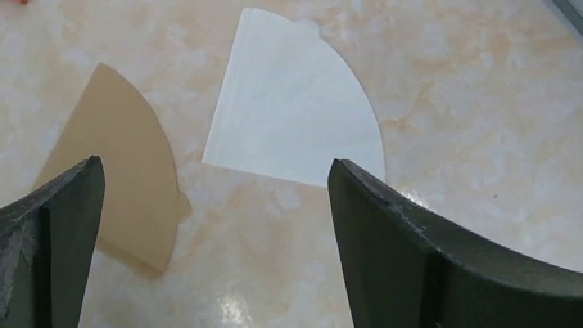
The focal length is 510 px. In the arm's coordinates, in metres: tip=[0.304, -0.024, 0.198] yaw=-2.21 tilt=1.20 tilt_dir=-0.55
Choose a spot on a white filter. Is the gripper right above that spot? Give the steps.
White filter: at (293, 113)
Spot straight below the gripper: (283, 222)
Error right in the picture ~ 0.009 m
Error up in the picture ~ 0.070 m
Picture right, in the arm's axes = (cos(yaw), sin(yaw)) = (cos(-2.21), sin(-2.21)) = (-0.597, -0.803)
Picture up, in the arm's axes = (-sin(yaw), cos(yaw)) = (0.803, -0.597)
Move = error right * picture right + error up * picture up = 0.009 * (-0.597, -0.803) + 0.070 * (0.803, -0.597) = (0.051, -0.049) m
New position = tip + move = (0.304, -0.024) + (0.051, -0.049) = (0.355, -0.073) m
Distance to move = sqrt(0.051**2 + (-0.049)**2) = 0.071 m
Lined up (within 0.02 m)? 0.071 >= 0.02, so no
